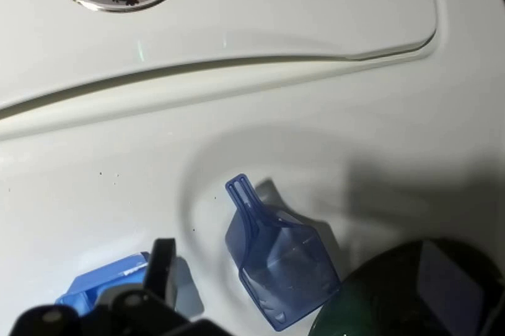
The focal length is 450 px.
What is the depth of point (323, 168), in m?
0.391
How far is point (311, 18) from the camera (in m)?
0.361
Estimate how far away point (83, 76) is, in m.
0.331
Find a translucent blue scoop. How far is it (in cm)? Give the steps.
Location: (276, 248)
Edges: (237, 267), (305, 224)
Span in the image = √((305 − 237)² + (267 − 224)²) = 80 px
Actual span ≈ 5.8 cm
Depth = focal length × actual span / span in the image = 450 × 5.8 / 80 = 32.6 cm
